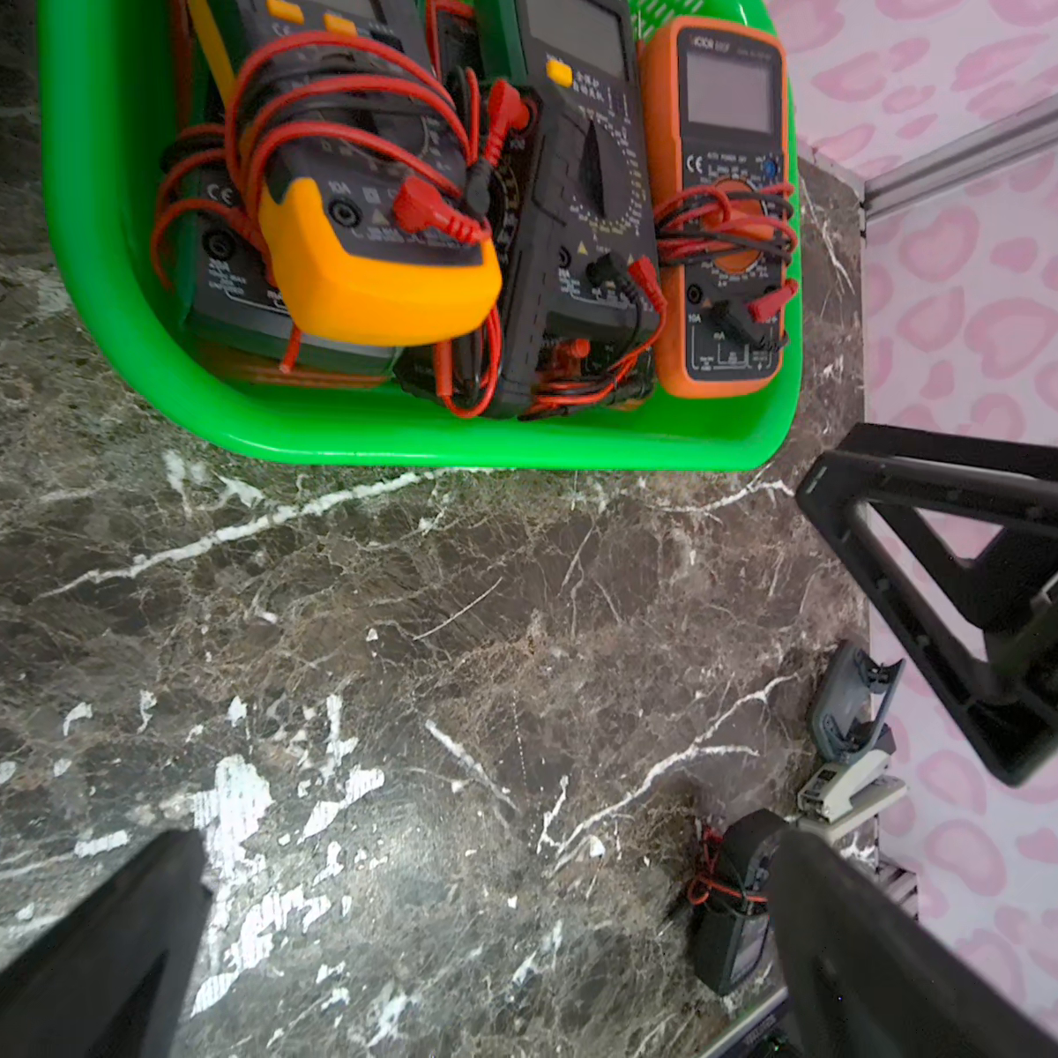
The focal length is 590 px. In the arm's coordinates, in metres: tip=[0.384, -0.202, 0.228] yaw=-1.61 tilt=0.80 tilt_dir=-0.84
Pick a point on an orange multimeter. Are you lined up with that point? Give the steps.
Orange multimeter: at (715, 71)
Spot straight below the gripper: (205, 672)
Offset right in the image ~ 0.207 m
Offset up in the image ~ 0.277 m
Image right, in the arm's axes = (cos(yaw), sin(yaw)) = (cos(-1.61), sin(-1.61)) = (-0.039, -0.999)
Image up, in the arm's axes = (-sin(yaw), cos(yaw)) = (0.999, -0.039)
Move = offset right * image right + offset up * image up = 0.207 * (-0.039, -0.999) + 0.277 * (0.999, -0.039) = (0.269, -0.218) m
New position = tip + move = (0.384, -0.202) + (0.269, -0.218) = (0.653, -0.420) m
Distance to move = sqrt(0.269**2 + (-0.218)**2) = 0.346 m
Lined up (within 0.02 m)? 0.346 >= 0.02, so no
